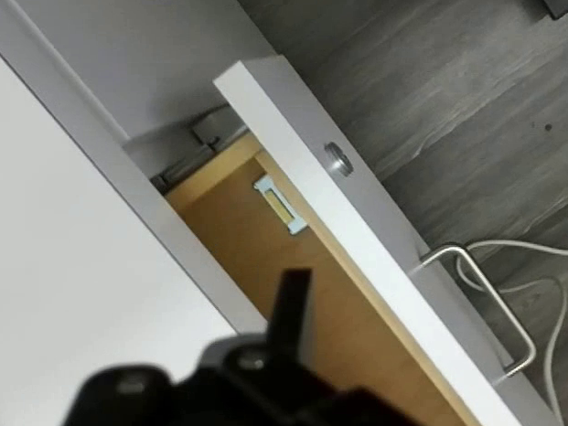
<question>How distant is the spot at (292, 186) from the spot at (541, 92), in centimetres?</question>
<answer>From the spot at (541, 92) to the spot at (292, 186) it is 82 cm.</answer>
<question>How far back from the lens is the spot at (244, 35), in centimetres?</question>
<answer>The spot at (244, 35) has a depth from the camera of 85 cm.</answer>
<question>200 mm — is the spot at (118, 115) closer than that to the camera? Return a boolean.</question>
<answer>False</answer>
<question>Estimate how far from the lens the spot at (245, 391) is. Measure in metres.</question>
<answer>The camera is separated from the spot at (245, 391) by 0.11 m.</answer>
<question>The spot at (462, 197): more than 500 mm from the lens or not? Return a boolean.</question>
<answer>True</answer>
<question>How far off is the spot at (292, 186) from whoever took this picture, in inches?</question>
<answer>The spot at (292, 186) sits 15 in from the camera.</answer>
